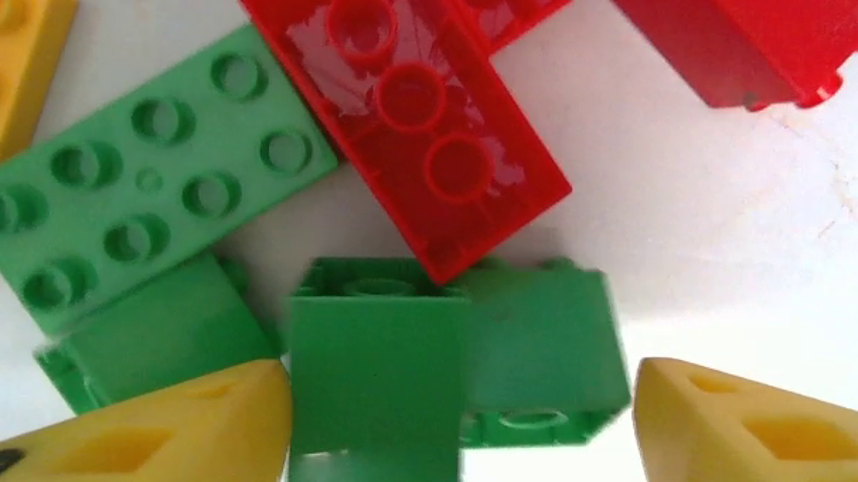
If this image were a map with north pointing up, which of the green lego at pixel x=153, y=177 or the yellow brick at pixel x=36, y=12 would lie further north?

the yellow brick

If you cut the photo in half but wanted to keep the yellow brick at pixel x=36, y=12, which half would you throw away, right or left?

right

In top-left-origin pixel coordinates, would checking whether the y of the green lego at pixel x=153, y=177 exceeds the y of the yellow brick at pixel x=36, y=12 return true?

yes

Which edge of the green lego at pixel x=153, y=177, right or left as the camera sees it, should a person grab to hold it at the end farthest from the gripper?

left

